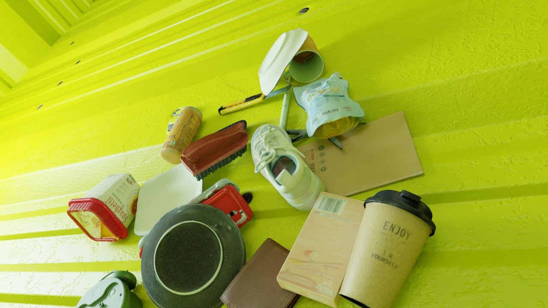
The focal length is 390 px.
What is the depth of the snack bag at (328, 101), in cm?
75.7
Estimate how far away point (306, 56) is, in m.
0.867
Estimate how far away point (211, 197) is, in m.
0.658
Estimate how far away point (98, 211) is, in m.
0.788
